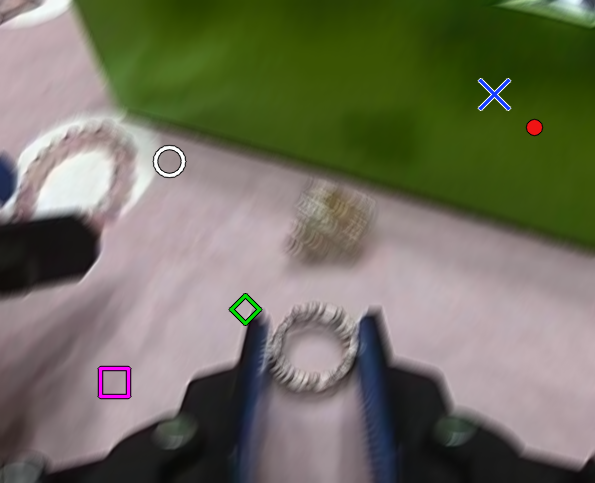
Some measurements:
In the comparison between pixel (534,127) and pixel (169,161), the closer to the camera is pixel (534,127).
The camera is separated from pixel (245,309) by 15 centimeters.
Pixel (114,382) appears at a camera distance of 14 centimeters.
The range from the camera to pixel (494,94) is 11 centimeters.
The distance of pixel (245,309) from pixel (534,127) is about 9 centimeters.
